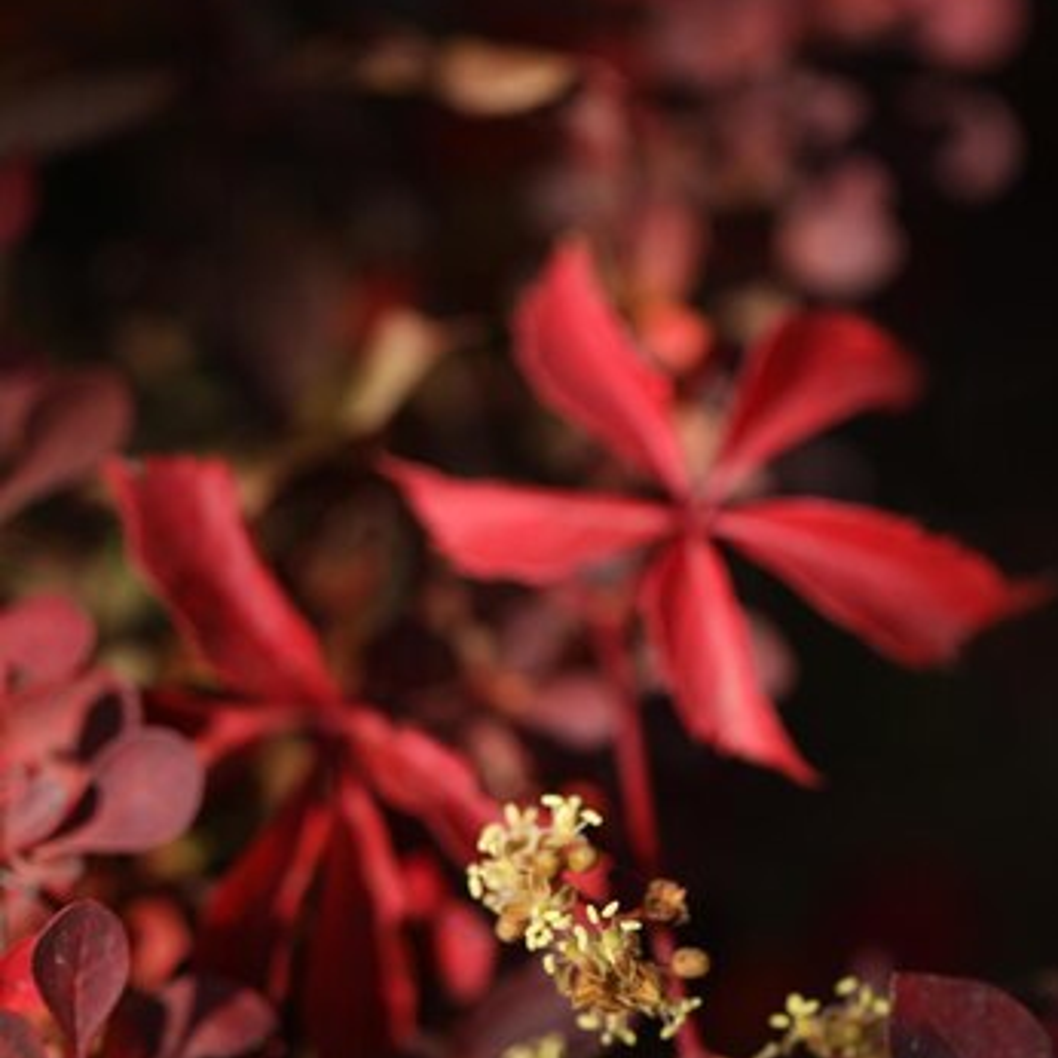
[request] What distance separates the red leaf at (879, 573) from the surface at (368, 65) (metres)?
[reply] 0.130 m
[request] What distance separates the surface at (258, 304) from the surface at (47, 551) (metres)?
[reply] 0.047 m
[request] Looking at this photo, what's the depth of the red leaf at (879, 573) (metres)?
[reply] 0.390 m
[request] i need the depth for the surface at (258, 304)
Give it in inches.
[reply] 18.1 in
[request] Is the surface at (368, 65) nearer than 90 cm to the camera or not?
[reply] yes
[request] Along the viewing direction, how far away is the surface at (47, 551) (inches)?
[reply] 17.8 in
